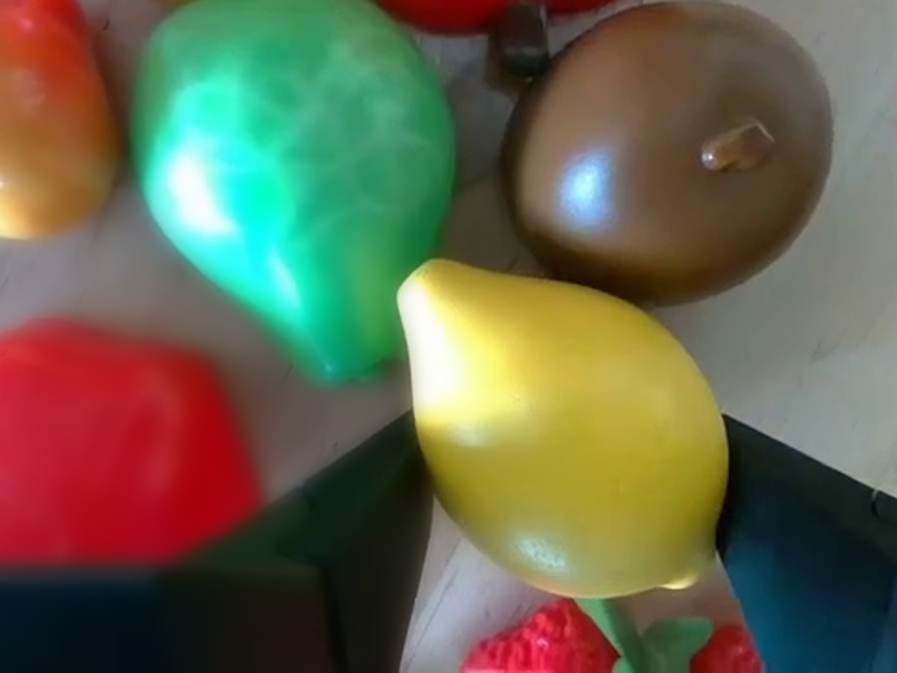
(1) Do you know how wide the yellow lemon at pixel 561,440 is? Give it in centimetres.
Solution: Roughly 4.4 centimetres
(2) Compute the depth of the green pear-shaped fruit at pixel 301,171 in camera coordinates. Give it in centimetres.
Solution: Roughly 8.1 centimetres
